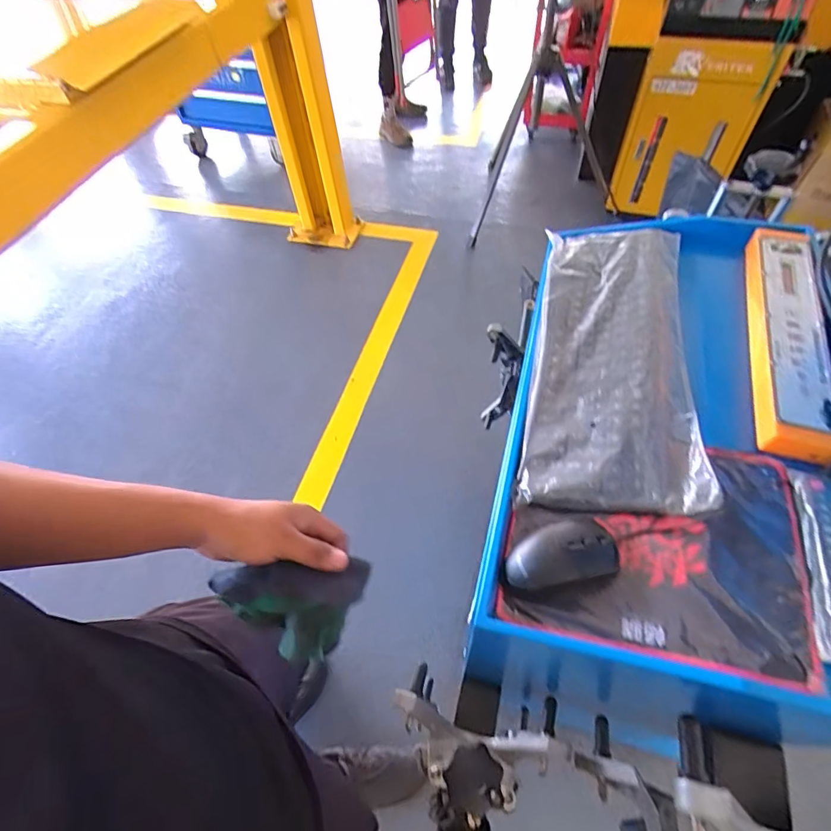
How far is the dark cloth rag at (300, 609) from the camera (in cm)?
42.2
